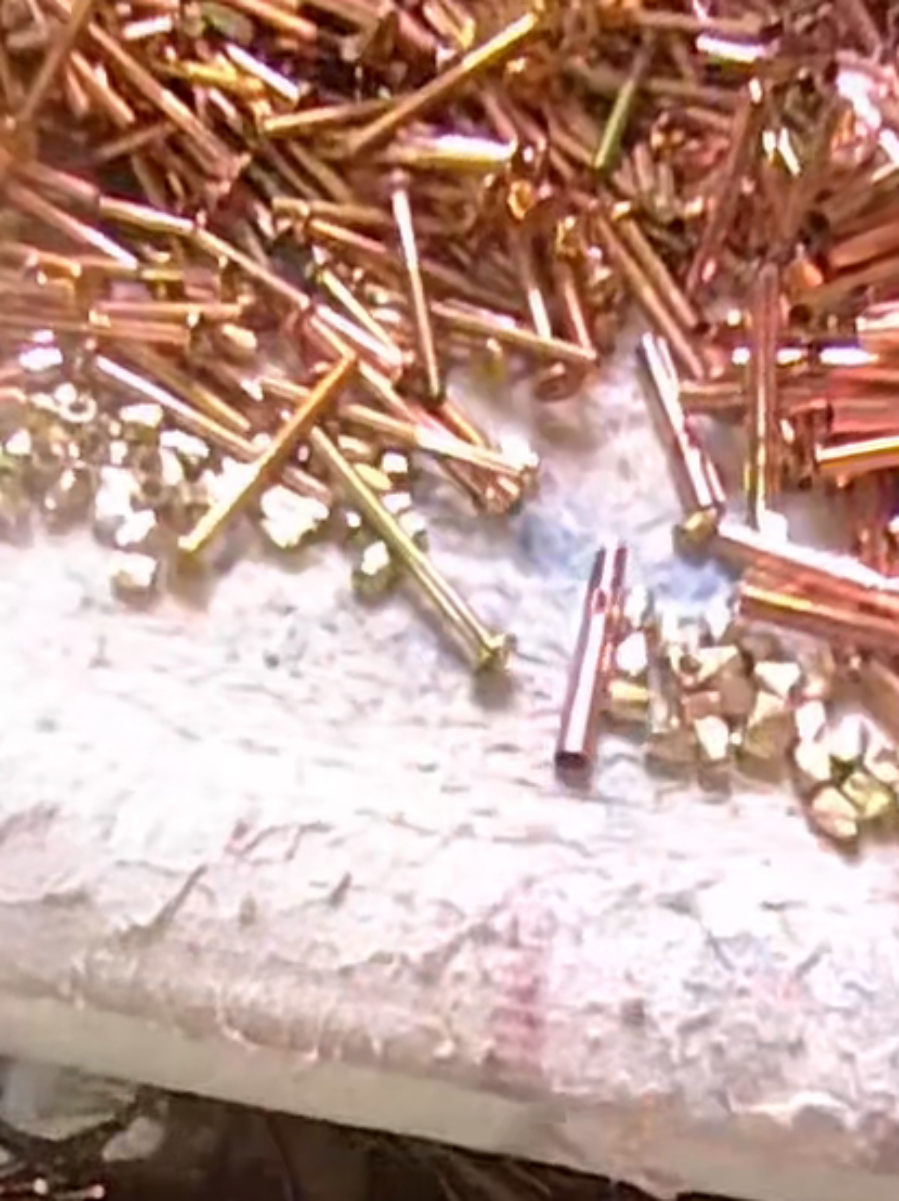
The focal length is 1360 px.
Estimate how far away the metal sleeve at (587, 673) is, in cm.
29.2
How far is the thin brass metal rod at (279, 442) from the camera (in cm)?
30.9
